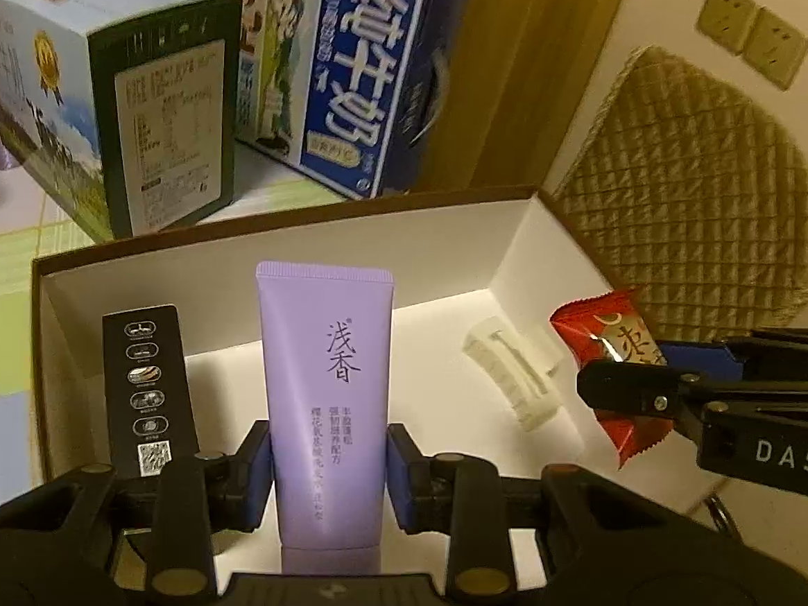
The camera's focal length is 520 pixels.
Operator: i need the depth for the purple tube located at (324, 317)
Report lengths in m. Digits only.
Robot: 0.150
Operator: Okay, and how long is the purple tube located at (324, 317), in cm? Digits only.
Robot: 8.2
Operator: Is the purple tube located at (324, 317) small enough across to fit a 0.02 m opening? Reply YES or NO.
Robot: NO.
